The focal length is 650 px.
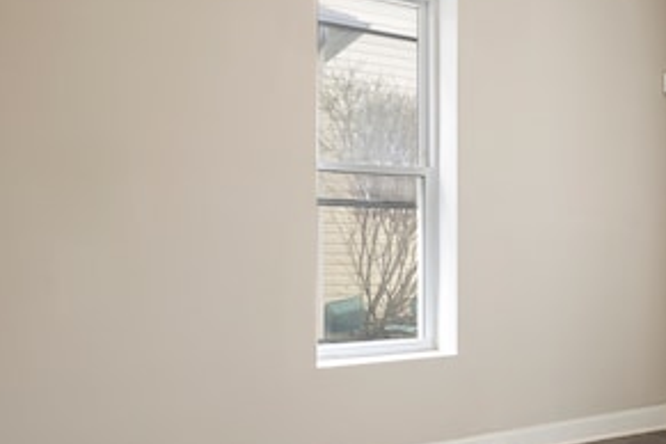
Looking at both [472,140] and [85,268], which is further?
[472,140]

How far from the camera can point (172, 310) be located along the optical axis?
276 cm

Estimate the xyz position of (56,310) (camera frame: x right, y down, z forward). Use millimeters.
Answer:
(-1009, 343, 2625)

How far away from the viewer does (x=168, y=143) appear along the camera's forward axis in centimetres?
279

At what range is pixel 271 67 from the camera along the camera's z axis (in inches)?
117

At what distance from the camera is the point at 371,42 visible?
11.1 feet

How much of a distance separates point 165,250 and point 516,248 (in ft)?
5.77

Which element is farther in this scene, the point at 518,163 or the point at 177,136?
the point at 518,163

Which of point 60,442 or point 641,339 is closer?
point 60,442

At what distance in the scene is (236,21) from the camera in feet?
9.58

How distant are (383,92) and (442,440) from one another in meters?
1.80

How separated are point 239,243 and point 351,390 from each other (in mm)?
850

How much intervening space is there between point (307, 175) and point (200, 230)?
0.53m

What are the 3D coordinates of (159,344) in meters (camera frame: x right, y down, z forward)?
(-0.67, 0.50, 2.74)

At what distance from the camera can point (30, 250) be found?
261cm

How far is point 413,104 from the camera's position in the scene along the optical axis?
3452 mm

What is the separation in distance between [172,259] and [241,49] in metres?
0.94

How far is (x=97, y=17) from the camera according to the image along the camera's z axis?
2734 millimetres

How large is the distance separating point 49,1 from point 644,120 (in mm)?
3111

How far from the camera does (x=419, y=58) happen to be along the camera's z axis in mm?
3478

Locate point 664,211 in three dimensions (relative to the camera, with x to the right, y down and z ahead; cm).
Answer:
(208, -7, 378)
